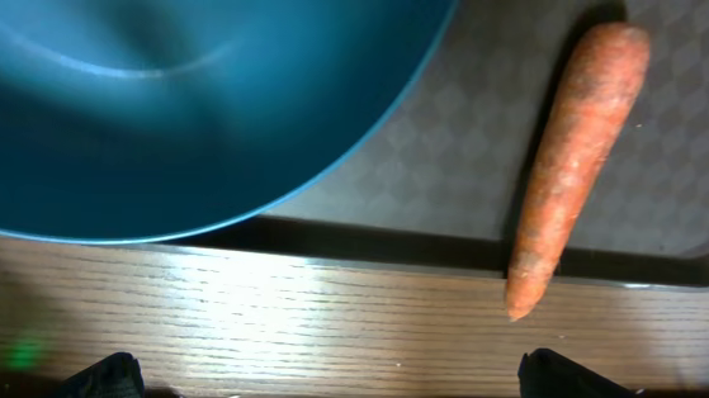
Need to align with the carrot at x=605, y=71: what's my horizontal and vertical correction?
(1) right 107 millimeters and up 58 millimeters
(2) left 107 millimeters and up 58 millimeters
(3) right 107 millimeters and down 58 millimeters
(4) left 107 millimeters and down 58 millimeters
1
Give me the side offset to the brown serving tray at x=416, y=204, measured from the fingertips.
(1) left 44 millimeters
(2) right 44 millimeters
2
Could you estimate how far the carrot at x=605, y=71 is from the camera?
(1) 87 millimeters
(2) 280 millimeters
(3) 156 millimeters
3
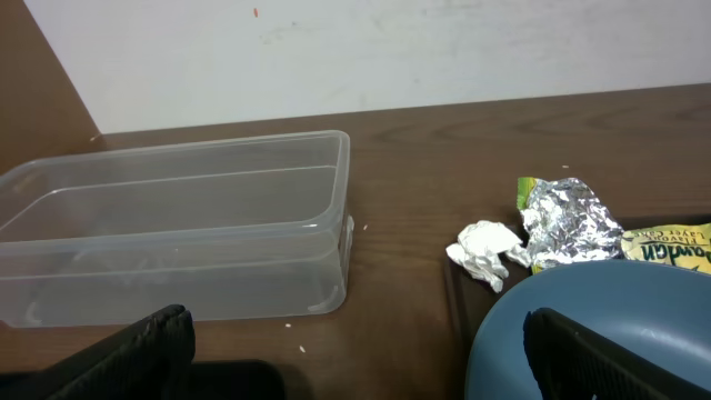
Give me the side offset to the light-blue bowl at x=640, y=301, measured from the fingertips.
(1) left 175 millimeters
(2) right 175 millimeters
2
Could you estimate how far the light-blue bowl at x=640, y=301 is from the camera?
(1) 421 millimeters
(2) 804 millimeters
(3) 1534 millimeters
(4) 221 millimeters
4
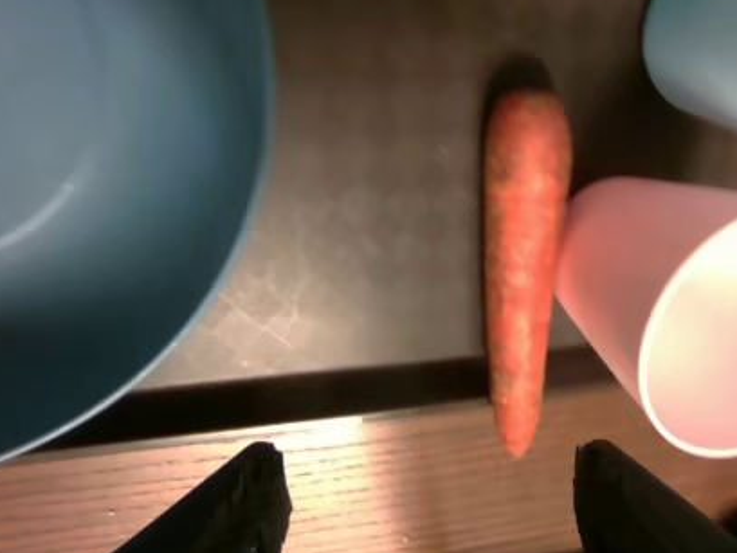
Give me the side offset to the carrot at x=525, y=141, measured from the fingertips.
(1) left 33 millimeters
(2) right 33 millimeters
2
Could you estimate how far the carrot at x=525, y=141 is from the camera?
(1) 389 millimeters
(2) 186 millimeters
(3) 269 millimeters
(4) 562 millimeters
2
